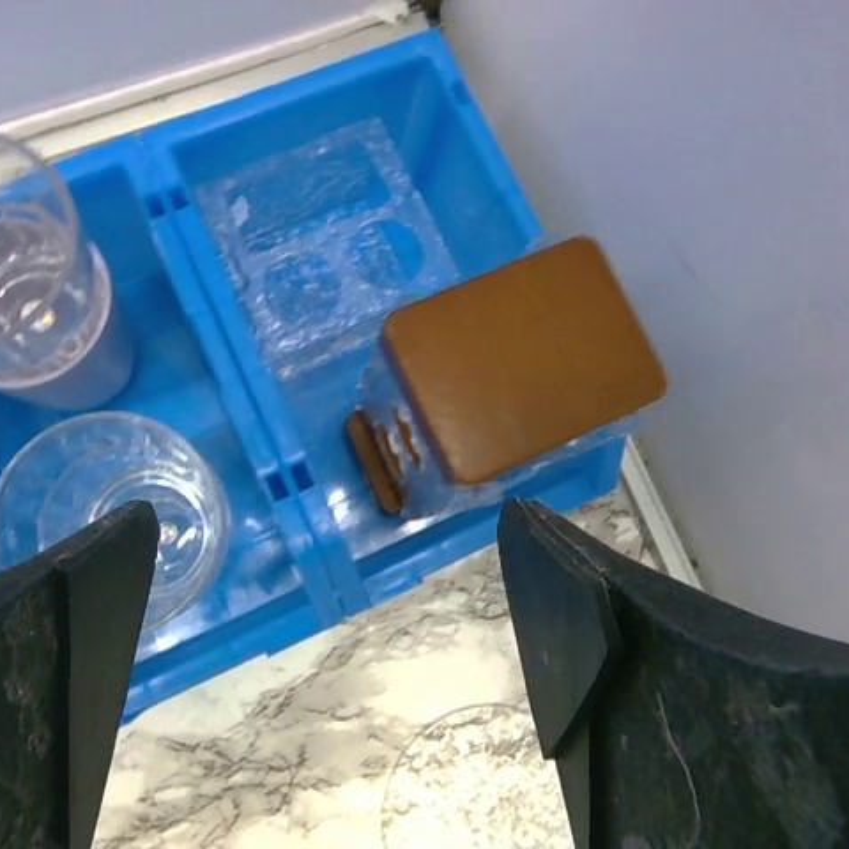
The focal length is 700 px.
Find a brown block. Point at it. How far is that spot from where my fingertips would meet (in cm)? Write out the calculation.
Where the fingertips would meet: at (326, 513), depth ≈ 14.9 cm
Brown block: at (529, 354), depth ≈ 22.0 cm
Ahead = object depth - fingertip depth = 22.0 - 14.9 = 7.1 cm
Right of the fingertips ≈ 6.1 cm
Down from the fingertips ≈ -4.1 cm
Straight-line distance = √(ahead² + right² + down²) = √(7.1² + 6.1² + (-4.1)²) = 10.2 cm
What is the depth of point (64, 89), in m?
0.42
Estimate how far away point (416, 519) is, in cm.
36.9
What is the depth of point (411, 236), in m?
0.34
